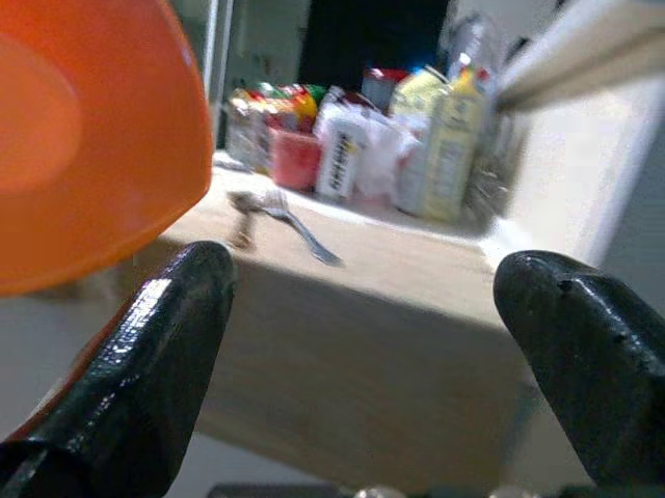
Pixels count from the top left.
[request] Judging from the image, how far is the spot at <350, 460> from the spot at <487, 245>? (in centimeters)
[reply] 29 centimeters
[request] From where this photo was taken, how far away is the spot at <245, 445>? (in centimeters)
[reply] 38 centimeters
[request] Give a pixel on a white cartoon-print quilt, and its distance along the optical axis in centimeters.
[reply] I can't find the white cartoon-print quilt in this picture.
